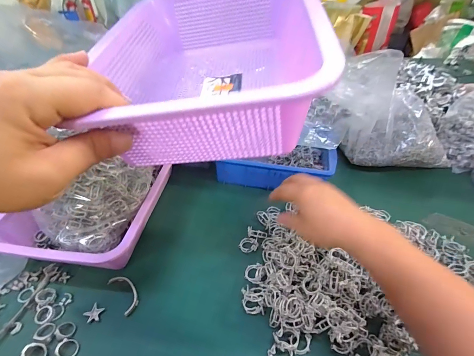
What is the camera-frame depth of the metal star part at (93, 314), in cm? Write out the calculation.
Edges: (87, 323), (104, 307)
Actual size across the line of sight ≈ 3.2 cm
Apparent size = √((104 − 87)² + (323 − 307)²) = 23 px
Focal length ≈ 270 px
Distance from the camera = focal length × actual size ÷ apparent size = 270 × 3.2 ÷ 23 = 37.6 cm
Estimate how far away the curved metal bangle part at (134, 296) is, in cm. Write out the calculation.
Edges: (111, 278), (131, 314)
Actual size across the line of sight ≈ 6.2 cm
Apparent size = √((131 − 111)² + (314 − 278)²) = 41 px
Distance from the camera = focal length × actual size ÷ apparent size = 270 × 6.2 ÷ 41 = 40.8 cm
